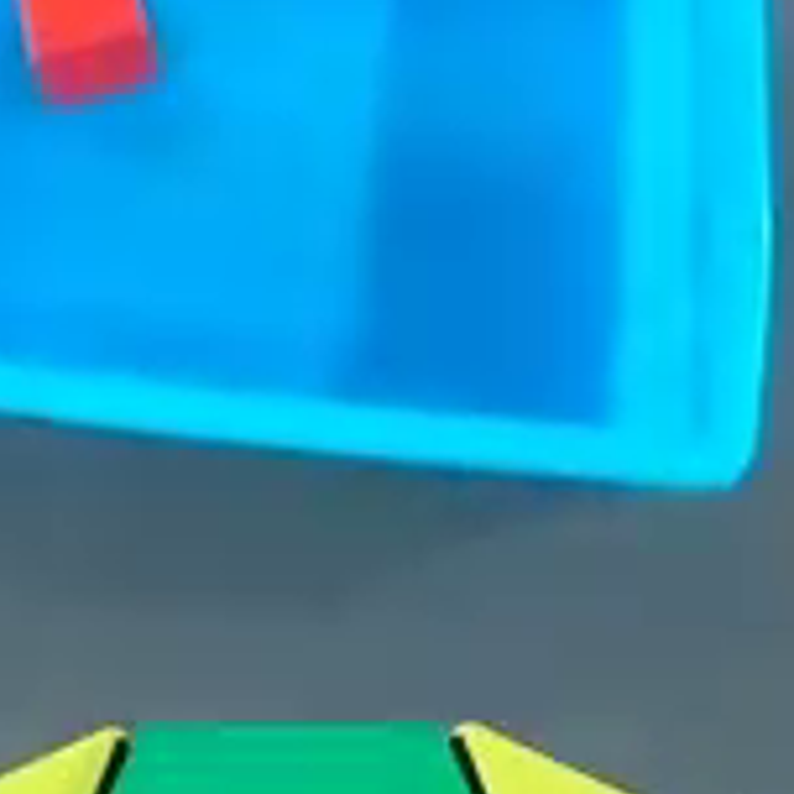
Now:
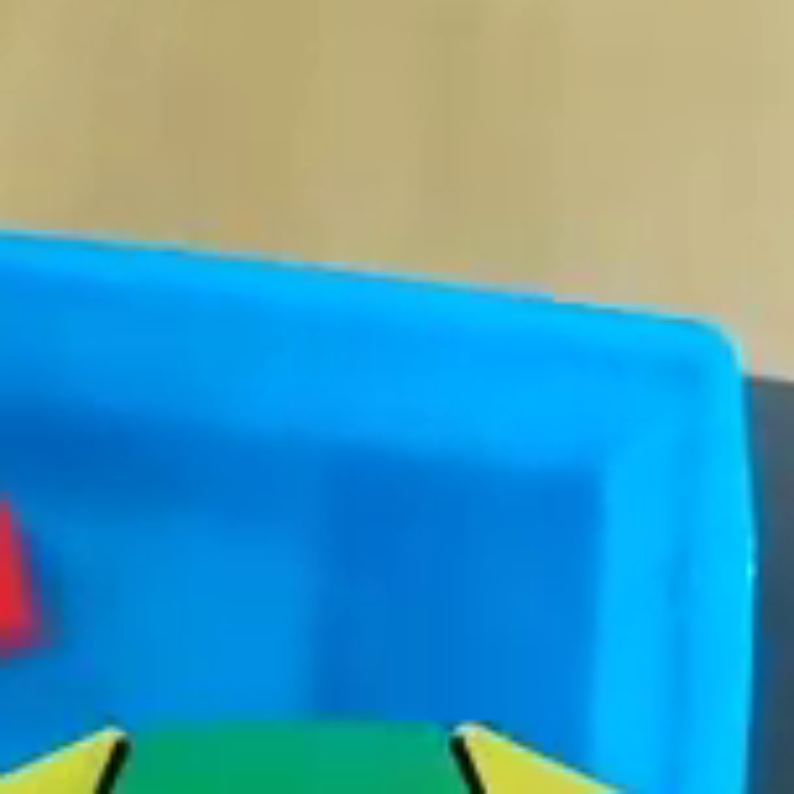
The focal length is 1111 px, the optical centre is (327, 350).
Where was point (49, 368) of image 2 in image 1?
out of view
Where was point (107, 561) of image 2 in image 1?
[207, 11]
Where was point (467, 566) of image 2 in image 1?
[519, 16]
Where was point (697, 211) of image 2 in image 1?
out of view
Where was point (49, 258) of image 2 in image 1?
out of view
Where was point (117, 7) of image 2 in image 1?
out of view
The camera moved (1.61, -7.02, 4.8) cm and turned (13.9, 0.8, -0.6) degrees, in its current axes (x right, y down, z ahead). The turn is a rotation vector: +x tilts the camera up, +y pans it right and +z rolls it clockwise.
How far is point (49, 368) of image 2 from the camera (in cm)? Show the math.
Match in image 1: out of view, so can't triangulate
Depth by eye ≈ 24.2 cm
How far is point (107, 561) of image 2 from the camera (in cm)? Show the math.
Match in image 1: (207, 11)
Lens distortion: too large to triangulate
Depth by eye ≈ 25.6 cm
